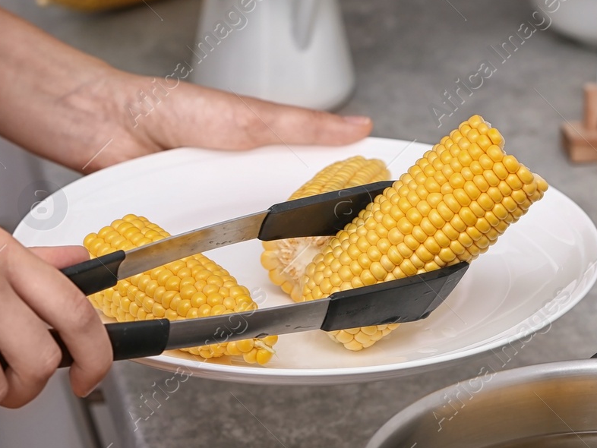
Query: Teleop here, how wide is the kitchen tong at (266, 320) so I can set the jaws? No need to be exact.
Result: Approximately 6cm
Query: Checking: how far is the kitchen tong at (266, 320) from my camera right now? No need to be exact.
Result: Approximately 81cm
